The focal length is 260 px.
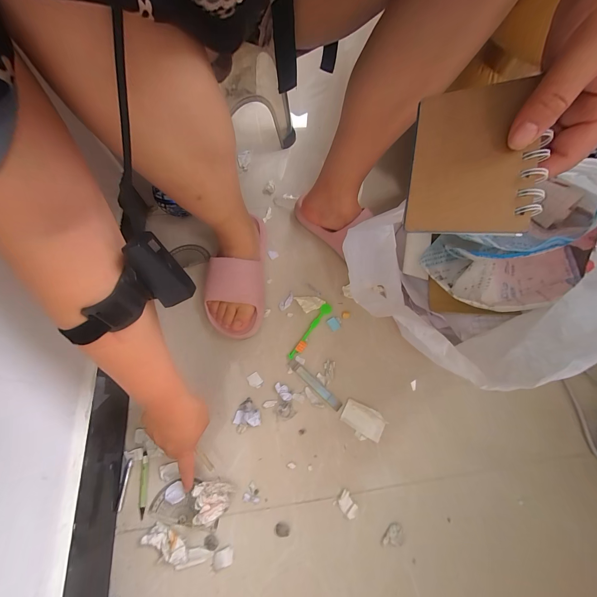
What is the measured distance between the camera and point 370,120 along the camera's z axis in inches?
14.53

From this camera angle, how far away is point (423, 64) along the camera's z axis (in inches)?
11.74

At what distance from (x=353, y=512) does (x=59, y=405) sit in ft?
1.35

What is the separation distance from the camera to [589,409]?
1.506ft

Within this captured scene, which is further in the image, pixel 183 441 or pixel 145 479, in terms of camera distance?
pixel 145 479

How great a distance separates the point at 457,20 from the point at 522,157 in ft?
0.66

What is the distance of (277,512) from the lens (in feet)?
1.25

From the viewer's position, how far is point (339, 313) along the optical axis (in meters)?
0.50

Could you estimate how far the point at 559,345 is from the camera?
25.9 cm

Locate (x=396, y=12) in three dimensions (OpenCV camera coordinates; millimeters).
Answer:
(113, -332, 305)

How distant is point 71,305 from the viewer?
0.22 metres

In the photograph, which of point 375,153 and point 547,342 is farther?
point 375,153

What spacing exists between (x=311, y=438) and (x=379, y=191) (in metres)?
0.58

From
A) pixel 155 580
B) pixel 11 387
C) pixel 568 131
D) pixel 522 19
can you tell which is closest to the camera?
pixel 568 131

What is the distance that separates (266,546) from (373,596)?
6.16 inches

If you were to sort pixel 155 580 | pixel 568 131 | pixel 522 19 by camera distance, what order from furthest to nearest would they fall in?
pixel 155 580, pixel 522 19, pixel 568 131

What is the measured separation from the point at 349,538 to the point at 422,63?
615 mm

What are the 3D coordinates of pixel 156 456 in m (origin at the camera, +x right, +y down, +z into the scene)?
(-0.216, 0.239, 0.398)

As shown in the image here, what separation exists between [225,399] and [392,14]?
570mm

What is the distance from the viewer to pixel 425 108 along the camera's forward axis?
0.667 feet

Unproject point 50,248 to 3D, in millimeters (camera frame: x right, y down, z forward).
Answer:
(-188, -38, 199)

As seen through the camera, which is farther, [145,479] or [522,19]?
[145,479]

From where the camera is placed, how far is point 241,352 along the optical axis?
0.47m
